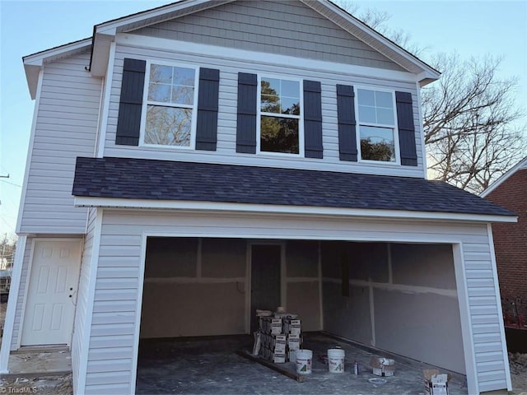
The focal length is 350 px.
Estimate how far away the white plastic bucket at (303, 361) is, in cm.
563.3
